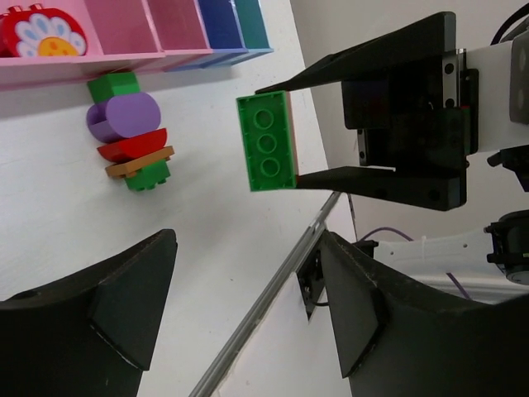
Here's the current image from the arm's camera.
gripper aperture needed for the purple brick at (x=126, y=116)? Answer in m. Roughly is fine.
0.04 meters

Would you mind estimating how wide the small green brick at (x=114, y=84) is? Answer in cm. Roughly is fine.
2 centimeters

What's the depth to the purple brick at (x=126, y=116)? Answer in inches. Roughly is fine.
12 inches

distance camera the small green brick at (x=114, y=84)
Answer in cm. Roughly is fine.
29 centimeters

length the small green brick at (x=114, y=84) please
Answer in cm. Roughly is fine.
4 centimeters

